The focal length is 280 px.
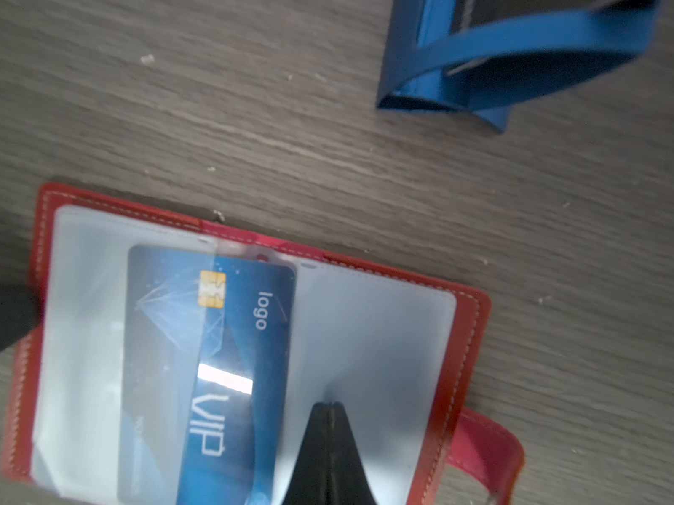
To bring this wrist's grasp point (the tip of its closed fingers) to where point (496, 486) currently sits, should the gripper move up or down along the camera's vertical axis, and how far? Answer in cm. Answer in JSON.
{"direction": "down", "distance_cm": 2.2}

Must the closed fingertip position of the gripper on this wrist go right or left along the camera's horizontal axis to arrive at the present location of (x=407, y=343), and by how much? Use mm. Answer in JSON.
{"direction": "right", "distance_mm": 26}

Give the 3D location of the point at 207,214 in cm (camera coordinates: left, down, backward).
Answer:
(4.5, -1.2, -9.7)

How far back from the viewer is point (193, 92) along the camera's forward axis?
93mm

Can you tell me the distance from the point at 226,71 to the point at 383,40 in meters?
0.052

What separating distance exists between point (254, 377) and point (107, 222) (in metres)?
0.067

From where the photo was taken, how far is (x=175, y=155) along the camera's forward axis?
0.312 feet

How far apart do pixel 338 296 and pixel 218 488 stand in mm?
74

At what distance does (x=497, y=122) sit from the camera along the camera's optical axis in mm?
90

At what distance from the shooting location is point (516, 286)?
99 mm

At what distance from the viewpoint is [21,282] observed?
101 mm

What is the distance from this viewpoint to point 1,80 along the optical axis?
93mm

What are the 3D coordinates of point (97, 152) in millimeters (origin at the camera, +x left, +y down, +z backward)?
(82, -32, -95)

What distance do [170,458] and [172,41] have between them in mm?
130

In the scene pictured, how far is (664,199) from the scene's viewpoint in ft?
0.314

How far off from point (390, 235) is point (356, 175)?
2.2 centimetres

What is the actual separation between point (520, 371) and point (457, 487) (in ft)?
0.160

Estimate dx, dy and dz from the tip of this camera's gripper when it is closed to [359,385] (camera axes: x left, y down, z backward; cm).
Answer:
(-1.0, -0.9, -0.2)

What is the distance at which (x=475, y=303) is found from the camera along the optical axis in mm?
98

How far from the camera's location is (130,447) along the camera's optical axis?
0.311 ft

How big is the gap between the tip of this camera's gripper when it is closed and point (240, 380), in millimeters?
32

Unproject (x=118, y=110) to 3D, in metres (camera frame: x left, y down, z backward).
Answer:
(0.073, -0.045, -0.094)
